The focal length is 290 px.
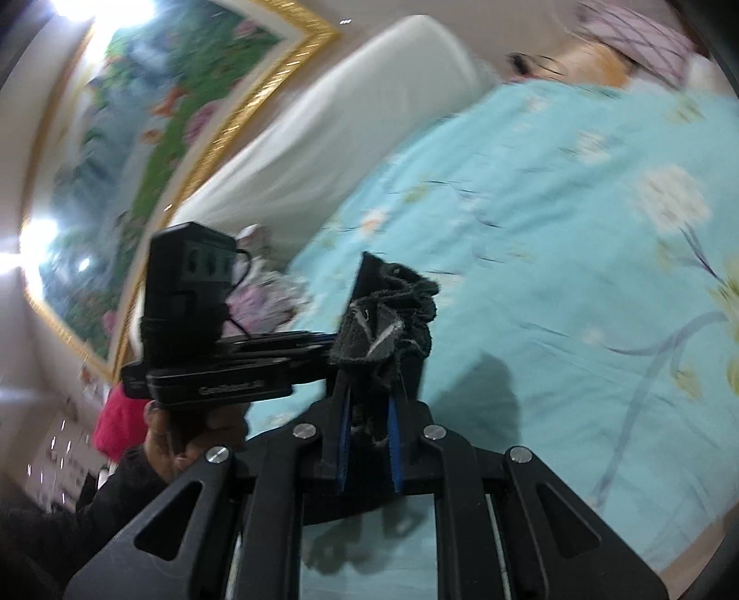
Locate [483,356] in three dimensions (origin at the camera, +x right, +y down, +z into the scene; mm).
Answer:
(83, 37, 188)

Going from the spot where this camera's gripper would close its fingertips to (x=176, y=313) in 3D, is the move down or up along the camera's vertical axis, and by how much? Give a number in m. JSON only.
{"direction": "up", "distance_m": 0.030}

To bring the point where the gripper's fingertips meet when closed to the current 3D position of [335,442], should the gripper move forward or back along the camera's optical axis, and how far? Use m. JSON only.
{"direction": "back", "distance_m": 0.052}

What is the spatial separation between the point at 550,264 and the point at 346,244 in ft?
1.456

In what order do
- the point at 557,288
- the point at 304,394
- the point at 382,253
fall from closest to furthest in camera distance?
the point at 557,288 → the point at 304,394 → the point at 382,253

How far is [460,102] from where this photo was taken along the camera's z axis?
0.527 m

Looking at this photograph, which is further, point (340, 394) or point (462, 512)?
point (340, 394)

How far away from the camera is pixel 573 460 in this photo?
0.315 feet

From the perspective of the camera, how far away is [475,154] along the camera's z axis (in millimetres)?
389

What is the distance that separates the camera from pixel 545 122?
28.2 centimetres

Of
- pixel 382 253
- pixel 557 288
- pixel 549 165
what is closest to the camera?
pixel 557 288

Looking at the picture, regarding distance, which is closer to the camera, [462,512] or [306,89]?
[462,512]

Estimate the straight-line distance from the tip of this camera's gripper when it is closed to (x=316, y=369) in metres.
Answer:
0.032

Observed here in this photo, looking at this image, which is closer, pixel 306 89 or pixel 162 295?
pixel 162 295

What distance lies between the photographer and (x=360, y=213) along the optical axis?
59.0 centimetres

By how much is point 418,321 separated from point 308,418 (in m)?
0.065

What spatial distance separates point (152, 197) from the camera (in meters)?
0.761

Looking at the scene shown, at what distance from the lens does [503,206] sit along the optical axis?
10.31 inches

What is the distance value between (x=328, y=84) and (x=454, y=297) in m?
0.643

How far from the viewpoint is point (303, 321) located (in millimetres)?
557

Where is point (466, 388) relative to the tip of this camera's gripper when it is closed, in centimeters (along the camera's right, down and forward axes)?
(6.8, 2.3, 5.3)

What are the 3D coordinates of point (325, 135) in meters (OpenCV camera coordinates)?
(-0.099, -0.401, 0.590)

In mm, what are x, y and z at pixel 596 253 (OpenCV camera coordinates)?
(157, -34, 145)

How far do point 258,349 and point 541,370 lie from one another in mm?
165

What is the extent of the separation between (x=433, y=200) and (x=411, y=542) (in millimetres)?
411

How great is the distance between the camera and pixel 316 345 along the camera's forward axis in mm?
152

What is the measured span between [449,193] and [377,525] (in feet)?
1.306
